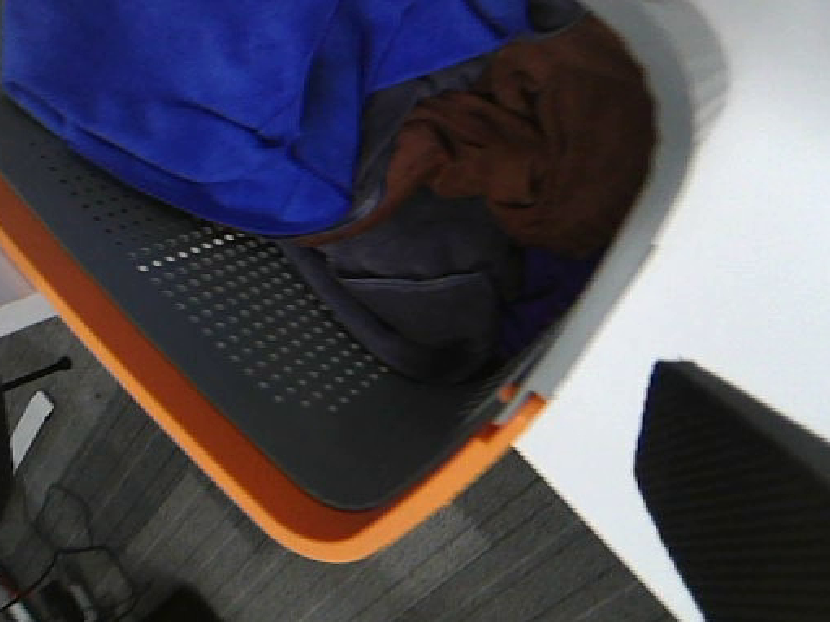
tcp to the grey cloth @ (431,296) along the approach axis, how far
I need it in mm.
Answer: The grey cloth @ (431,296) is 262 mm ahead.
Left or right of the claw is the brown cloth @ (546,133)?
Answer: Right, as far as I can tell.
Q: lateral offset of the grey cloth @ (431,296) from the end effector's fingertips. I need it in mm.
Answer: It's 58 mm to the right.
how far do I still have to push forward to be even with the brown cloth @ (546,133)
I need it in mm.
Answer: About 276 mm.
